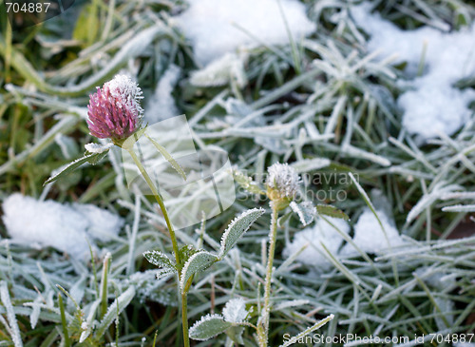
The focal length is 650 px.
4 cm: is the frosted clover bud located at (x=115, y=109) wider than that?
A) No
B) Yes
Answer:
A
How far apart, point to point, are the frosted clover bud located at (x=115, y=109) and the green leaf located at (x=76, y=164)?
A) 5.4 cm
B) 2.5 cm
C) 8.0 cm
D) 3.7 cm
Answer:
B
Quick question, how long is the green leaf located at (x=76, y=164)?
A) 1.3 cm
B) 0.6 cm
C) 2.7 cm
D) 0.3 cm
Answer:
C
